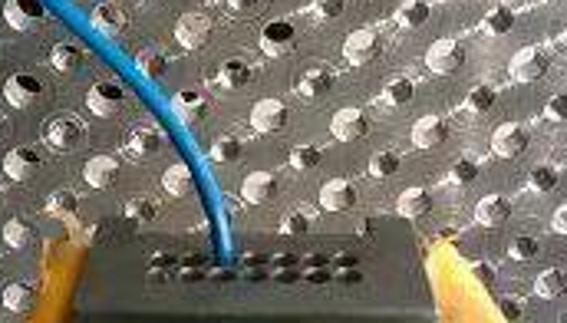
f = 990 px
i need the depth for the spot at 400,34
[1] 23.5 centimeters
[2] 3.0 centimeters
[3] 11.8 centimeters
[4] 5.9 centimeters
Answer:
[1] 23.5 centimeters
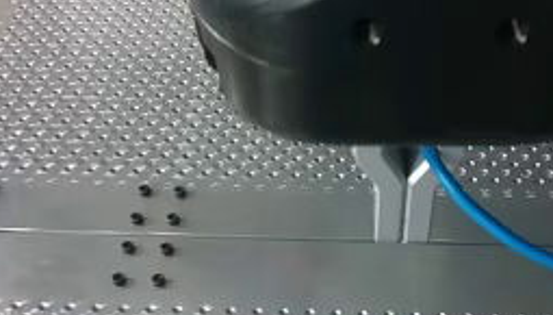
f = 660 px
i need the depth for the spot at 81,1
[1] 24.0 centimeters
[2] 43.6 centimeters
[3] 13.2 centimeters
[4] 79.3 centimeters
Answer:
[4] 79.3 centimeters
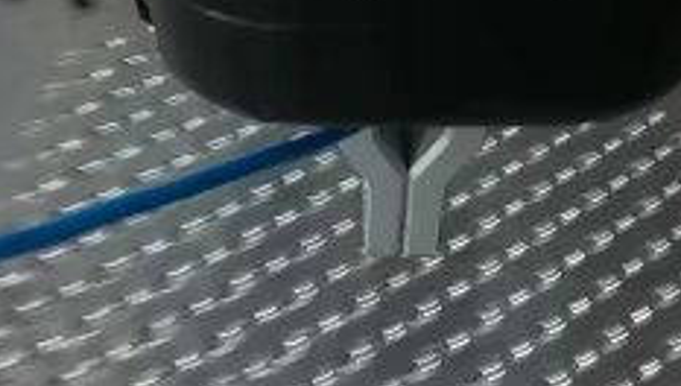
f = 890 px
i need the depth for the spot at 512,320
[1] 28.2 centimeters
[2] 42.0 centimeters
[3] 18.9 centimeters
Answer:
[1] 28.2 centimeters
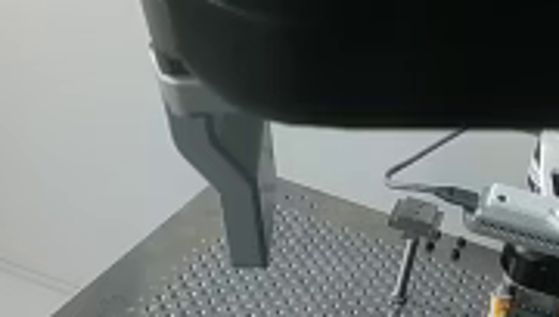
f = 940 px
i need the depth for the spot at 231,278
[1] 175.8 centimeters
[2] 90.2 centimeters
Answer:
[2] 90.2 centimeters
